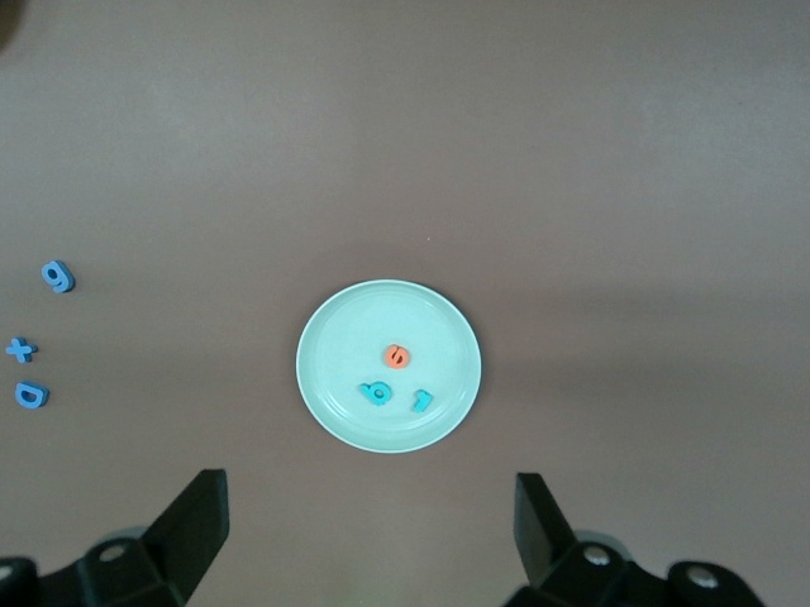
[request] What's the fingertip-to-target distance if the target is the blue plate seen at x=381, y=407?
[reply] 39.7 cm
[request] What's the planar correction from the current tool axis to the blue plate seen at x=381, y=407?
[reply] left by 1.6 cm, down by 10.1 cm
